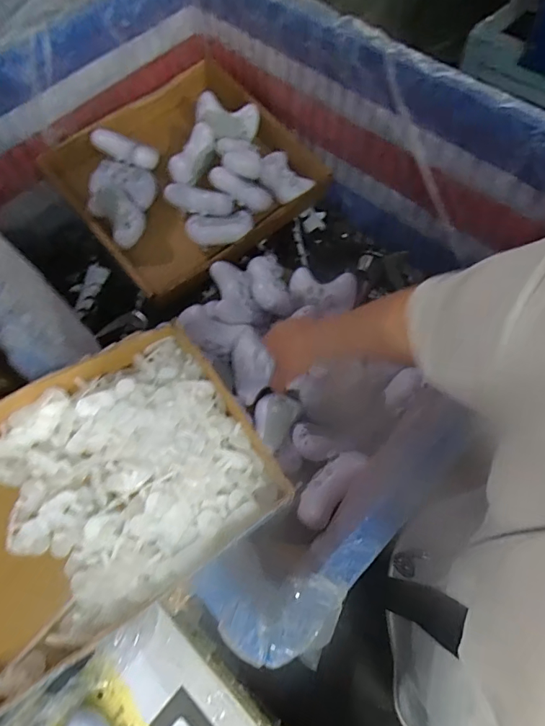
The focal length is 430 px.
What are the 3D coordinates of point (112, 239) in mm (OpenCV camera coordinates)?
(-264, -203, 706)

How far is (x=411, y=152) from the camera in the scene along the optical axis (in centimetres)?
64.2

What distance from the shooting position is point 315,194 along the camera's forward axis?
0.766 meters

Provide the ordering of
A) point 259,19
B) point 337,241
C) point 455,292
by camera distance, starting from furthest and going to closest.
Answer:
point 337,241
point 259,19
point 455,292

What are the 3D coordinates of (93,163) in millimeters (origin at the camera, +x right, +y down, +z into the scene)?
(-333, -371, 799)

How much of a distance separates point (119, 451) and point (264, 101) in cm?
76.4

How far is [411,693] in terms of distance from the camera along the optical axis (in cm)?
36.9

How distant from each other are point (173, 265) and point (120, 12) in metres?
0.424

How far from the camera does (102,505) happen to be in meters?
0.321

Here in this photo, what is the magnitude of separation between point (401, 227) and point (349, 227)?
11.4 centimetres

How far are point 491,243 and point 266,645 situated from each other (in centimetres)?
60.9

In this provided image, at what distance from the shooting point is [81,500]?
328mm

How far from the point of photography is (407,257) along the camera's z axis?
0.777 metres

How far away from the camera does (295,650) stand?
0.928 feet

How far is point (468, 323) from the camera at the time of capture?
291mm

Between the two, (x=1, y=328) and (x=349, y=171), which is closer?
(x=1, y=328)

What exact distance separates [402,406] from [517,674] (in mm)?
425

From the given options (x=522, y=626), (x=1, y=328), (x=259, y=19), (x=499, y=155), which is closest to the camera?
(x=522, y=626)

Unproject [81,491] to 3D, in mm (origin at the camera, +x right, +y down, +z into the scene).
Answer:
(-147, 99, 331)

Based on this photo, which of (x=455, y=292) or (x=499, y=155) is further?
(x=499, y=155)

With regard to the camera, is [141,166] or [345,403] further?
[141,166]

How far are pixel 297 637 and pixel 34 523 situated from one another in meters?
0.205

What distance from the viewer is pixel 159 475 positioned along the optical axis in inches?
12.73
